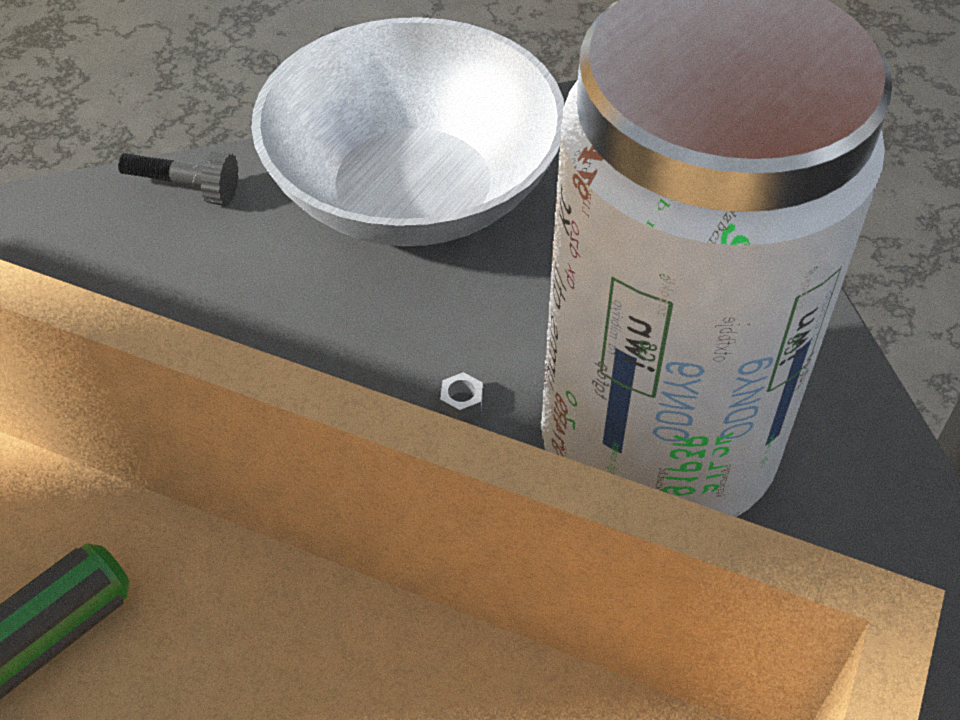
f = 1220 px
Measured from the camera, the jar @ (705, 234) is 26.0 cm away.
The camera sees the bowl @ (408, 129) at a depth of 46.6 cm.
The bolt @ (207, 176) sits 43.3 cm from the camera.
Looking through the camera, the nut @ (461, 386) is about 39.1 cm away.
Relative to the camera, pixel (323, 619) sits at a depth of 34.0 cm.
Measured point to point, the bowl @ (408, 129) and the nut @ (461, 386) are 12.5 cm apart.
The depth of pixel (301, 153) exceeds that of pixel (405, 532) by 12.3 cm.
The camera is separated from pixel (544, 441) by 37.1 cm.
